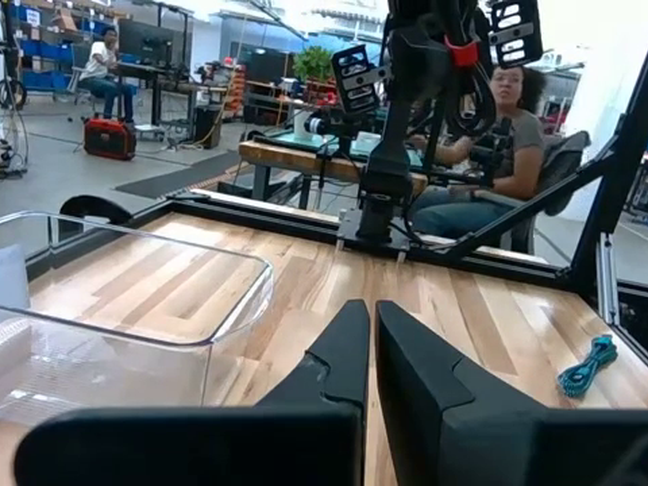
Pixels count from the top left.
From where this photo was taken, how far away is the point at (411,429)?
About 7.2 centimeters.
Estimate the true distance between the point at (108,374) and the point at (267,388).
About 13.2 centimeters.
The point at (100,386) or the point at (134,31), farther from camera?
The point at (134,31).
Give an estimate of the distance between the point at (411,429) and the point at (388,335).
About 1.9 centimeters.
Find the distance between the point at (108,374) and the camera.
About 29.1 centimeters.
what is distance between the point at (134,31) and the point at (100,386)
About 548.1 centimeters.
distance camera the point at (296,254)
About 67.7 centimeters.
